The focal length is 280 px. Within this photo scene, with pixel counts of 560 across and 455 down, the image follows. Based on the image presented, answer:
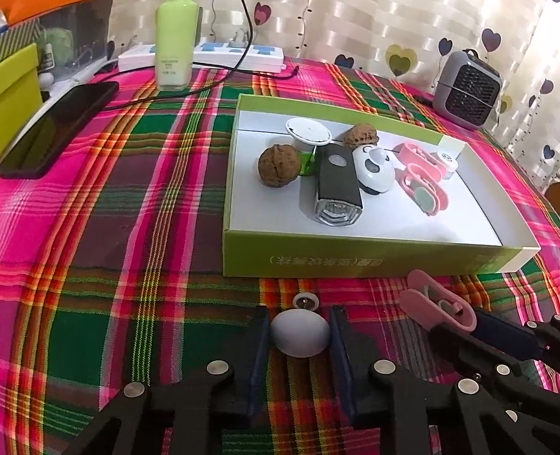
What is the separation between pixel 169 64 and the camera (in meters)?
0.252

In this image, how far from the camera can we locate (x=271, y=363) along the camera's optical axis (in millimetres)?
112

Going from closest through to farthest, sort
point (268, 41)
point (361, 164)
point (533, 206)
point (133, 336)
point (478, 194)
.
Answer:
point (133, 336) → point (361, 164) → point (478, 194) → point (533, 206) → point (268, 41)

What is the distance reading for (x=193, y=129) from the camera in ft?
0.729

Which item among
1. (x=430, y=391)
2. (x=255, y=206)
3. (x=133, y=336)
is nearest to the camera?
(x=430, y=391)

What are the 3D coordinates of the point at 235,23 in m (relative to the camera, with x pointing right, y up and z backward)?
(-0.092, 0.395, -0.427)

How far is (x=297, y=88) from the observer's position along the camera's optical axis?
0.324m

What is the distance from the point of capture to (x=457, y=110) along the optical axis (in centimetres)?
37.2

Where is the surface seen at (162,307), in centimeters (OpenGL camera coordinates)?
(-5.7, -3.7, -12.1)

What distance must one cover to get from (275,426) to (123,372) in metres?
0.070

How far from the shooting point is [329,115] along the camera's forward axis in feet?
0.727

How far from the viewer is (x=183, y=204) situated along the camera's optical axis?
0.164m

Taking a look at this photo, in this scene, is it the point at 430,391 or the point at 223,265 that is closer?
the point at 430,391

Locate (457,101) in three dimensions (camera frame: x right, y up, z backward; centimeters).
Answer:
(29.1, 21.7, -36.1)

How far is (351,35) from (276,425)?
0.589 meters

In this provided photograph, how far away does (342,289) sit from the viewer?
14.3 centimetres

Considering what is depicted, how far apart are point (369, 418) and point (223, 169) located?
17.5 cm

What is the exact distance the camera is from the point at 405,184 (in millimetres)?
211

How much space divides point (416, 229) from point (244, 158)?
13.7cm

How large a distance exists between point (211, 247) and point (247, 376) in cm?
8.5

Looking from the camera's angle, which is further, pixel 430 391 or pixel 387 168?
pixel 387 168

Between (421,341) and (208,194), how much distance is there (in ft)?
0.508

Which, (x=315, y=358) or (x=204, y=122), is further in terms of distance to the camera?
(x=204, y=122)
